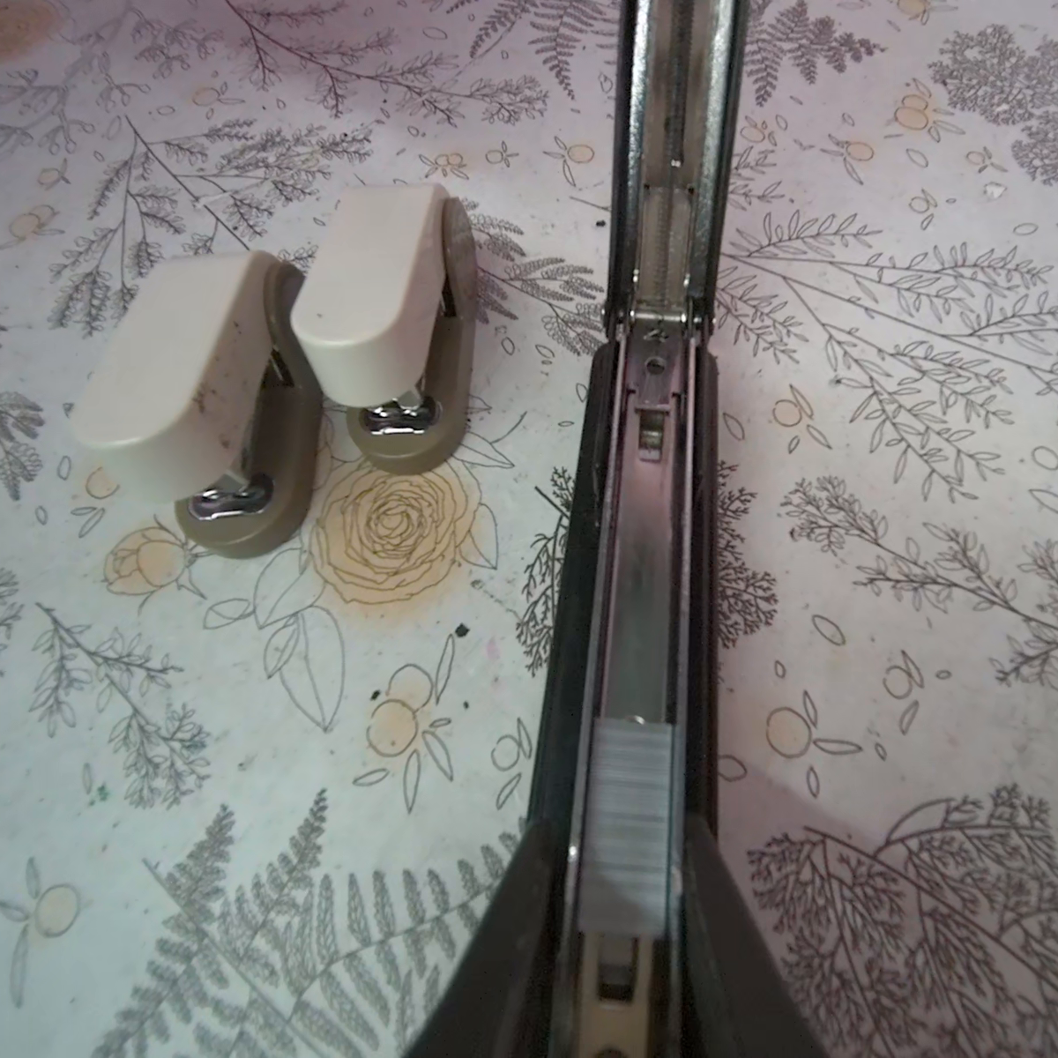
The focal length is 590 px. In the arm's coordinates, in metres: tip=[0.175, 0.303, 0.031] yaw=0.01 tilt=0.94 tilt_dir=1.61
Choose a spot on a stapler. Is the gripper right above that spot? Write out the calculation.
Stapler: at (240, 339)
Spot straight below the gripper: (608, 852)
Gap right in the image: about -0.076 m
Gap up in the image: about 0.090 m
Image right, in the arm's axes = (cos(yaw), sin(yaw)) = (cos(0.01), sin(0.01)) = (1.000, 0.010)
Image up, in the arm's axes = (-sin(yaw), cos(yaw)) = (-0.010, 1.000)
Move = gap right * image right + gap up * image up = -0.076 * (1.000, 0.010) + 0.090 * (-0.010, 1.000) = (-0.077, 0.089) m
Goal = tip + move = (0.175, 0.303) + (-0.077, 0.089) = (0.098, 0.392) m
Length of the move = sqrt((-0.077)^2 + 0.089^2) = 0.118 m
Lined up (within 0.02 m)? 0.118 >= 0.02, so no
